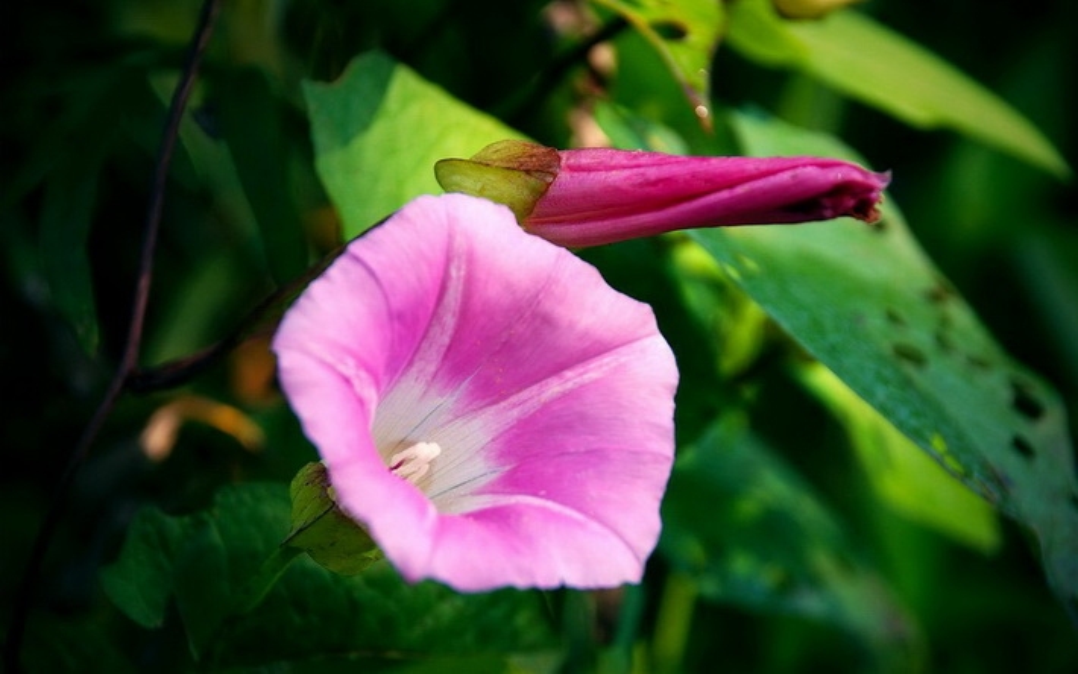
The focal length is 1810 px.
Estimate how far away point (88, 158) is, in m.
0.30
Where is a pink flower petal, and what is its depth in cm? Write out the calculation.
Position in the image: (485, 401)
Endpoints: (342, 255), (643, 568)
Apparent size = √((643 - 342)² + (568 - 255)²) = 434 px
Physical size ≈ 5.3 cm
Depth = focal length × physical size / apparent size = 1810 × 5.3 / 434 = 22.1 cm
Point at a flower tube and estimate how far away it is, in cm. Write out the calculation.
Position in the image: (658, 190)
Endpoints: (439, 181), (879, 193)
Apparent size = √((879 - 439)² + (193 - 181)²) = 440 px
Physical size ≈ 5.6 cm
Depth = focal length × physical size / apparent size = 1810 × 5.6 / 440 = 23.0 cm
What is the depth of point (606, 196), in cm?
23.4
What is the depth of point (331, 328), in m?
0.20
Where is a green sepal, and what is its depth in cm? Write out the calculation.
Position in the image: (503, 175)
Endpoints: (434, 176), (556, 172)
Apparent size = √((556 - 434)² + (176 - 172)²) = 122 px
Physical size ≈ 1.6 cm
Depth = focal length × physical size / apparent size = 1810 × 1.6 / 122 = 23.7 cm
